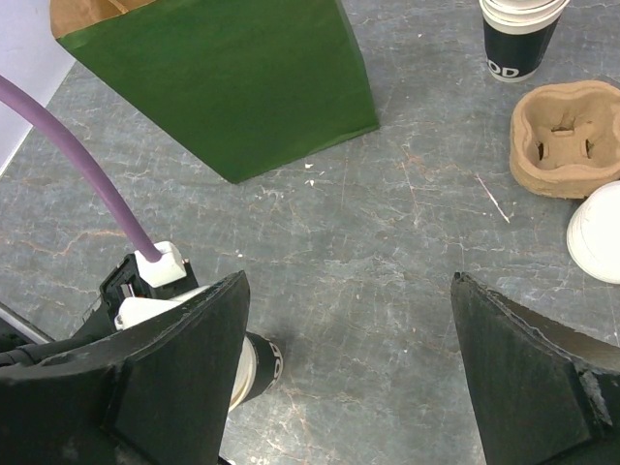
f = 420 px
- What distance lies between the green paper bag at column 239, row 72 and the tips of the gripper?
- 0.305m, roughly.
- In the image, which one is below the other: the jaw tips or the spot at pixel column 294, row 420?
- The spot at pixel column 294, row 420 appears below the jaw tips in the image.
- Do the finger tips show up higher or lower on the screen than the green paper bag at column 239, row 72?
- In the picture, the finger tips appear lower than the green paper bag at column 239, row 72.
